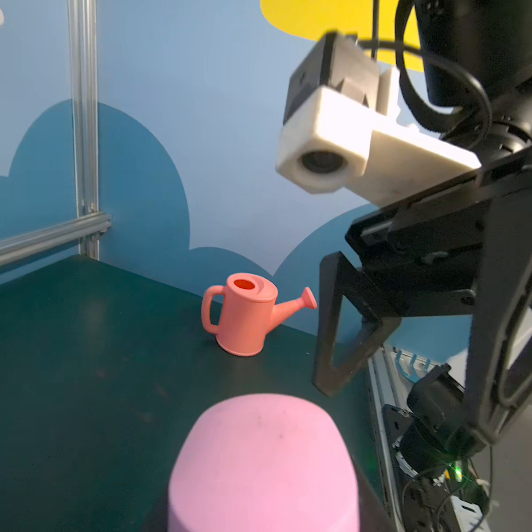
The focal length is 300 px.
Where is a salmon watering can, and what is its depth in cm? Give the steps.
Position in the image: (252, 314)
Opposite edges: (231, 275), (272, 328)
Size in pixels = √((272 - 231)² + (328 - 275)²) = 67 px
Real size ≈ 11.0 cm
Depth = focal length × real size / size in pixels = 300 × 11.0 / 67 = 49.3 cm
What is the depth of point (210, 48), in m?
0.522
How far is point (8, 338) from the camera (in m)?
0.441
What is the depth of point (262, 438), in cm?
7.8
